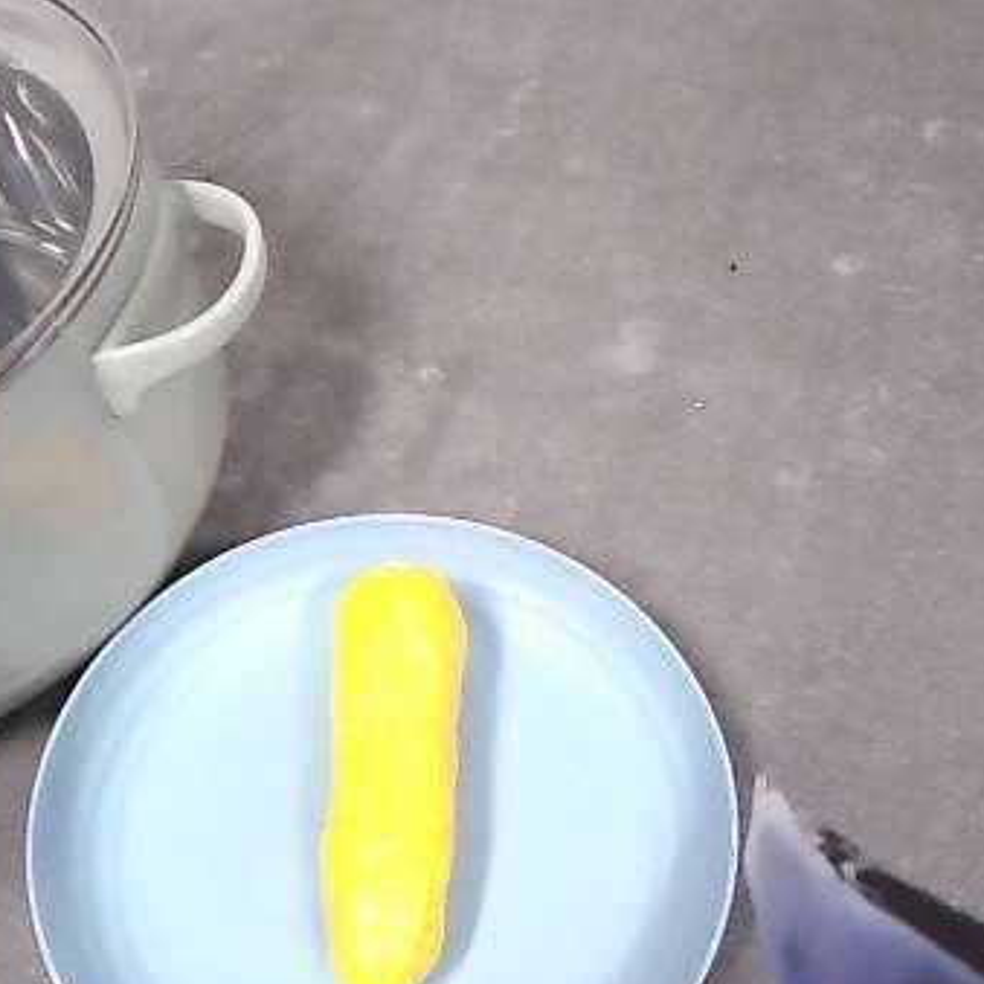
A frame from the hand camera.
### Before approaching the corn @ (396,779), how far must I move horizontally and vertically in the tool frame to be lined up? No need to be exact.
The gripper should go 2 cm right and 10 cm down.

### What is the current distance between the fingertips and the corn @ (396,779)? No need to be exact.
Estimated at 23 cm.

